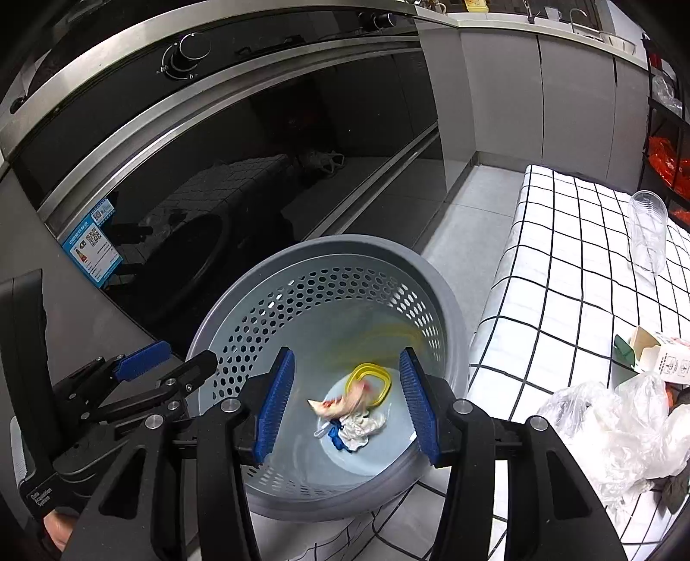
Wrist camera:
estimated depth of pixel (379, 349)	401 millimetres
nearest pick (pixel (236, 420), pixel (244, 235))	Pixel (236, 420)
distance from pixel (468, 447) to pixel (531, 300)	186 millimetres
closer to camera (pixel (531, 300) vs pixel (468, 447))	Pixel (468, 447)
true distance pixel (349, 191) to pixel (379, 349)	289 millimetres
pixel (490, 173)-pixel (349, 191) closer to camera	Pixel (349, 191)
